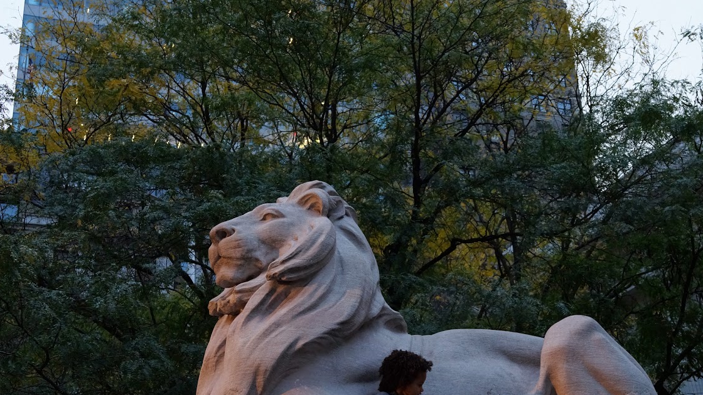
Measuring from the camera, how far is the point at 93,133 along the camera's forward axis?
1499cm

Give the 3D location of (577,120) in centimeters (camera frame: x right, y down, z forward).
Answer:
(354, -121, 1447)

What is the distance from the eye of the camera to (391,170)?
44.7ft

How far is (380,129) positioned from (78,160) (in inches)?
185

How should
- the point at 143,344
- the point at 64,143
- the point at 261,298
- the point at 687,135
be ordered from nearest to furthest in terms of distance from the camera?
the point at 261,298 → the point at 143,344 → the point at 687,135 → the point at 64,143

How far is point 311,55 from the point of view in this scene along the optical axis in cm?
1317

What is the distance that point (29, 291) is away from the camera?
1029 cm

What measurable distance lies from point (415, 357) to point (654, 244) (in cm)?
877

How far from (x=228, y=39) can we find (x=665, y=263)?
683 cm

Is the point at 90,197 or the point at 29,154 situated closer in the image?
the point at 90,197

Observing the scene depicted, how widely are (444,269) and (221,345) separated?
1037cm

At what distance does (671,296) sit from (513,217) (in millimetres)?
2534

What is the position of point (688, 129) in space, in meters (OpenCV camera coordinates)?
(4.72, -0.96, 12.86)

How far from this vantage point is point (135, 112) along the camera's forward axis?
1544cm

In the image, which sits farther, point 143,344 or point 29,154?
point 29,154

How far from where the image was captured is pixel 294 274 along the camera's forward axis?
4765 millimetres

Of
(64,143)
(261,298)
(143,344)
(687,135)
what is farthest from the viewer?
(64,143)

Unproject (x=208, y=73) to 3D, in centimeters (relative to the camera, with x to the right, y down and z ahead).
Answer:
(-205, -178, 1365)

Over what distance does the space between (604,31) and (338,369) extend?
1420cm

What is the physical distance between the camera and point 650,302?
44.4 feet

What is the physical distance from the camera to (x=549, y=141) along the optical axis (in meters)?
13.5

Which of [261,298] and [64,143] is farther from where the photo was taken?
[64,143]

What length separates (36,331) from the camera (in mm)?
10476
